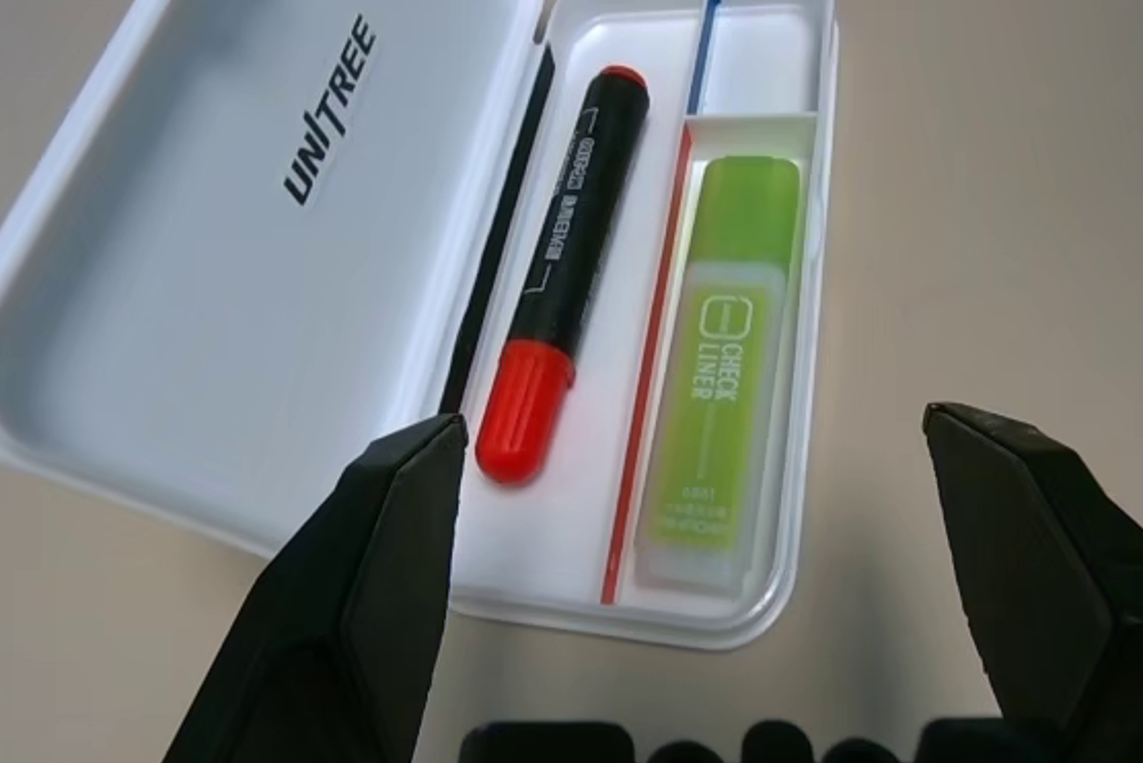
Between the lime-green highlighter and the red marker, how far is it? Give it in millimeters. 49
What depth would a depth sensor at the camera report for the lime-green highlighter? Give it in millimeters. 184
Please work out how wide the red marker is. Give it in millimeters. 16
